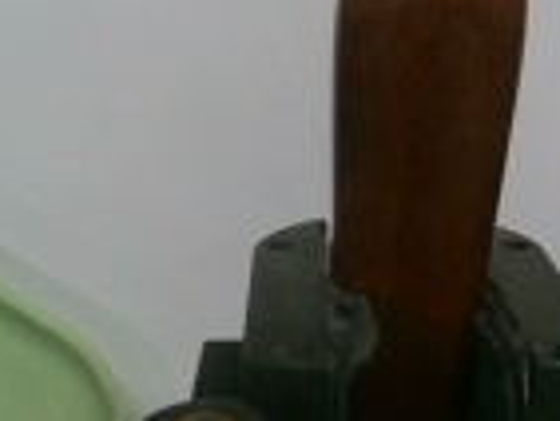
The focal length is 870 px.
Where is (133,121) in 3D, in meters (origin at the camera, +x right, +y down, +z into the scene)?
(-0.039, -0.024, 0.236)

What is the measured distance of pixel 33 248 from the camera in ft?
0.728

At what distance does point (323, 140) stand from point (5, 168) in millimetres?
84

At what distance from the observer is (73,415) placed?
0.667ft

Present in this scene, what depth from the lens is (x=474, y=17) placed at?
0.248ft

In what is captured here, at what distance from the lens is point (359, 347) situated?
0.085 metres

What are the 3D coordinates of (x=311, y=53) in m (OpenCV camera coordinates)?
(0.009, -0.044, 0.245)

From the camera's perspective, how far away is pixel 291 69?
243 millimetres

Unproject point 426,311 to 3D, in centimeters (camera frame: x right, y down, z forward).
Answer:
(1.5, 1.0, 8.6)

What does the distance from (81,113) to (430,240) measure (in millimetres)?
170

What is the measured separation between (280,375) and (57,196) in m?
0.164

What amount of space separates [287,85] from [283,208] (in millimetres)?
36

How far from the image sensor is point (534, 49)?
0.246m

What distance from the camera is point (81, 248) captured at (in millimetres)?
222

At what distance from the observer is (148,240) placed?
223 millimetres

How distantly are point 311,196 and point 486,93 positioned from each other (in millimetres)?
151

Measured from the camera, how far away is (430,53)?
0.077m

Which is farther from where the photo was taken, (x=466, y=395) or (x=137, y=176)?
(x=137, y=176)

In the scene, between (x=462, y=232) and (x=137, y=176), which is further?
(x=137, y=176)
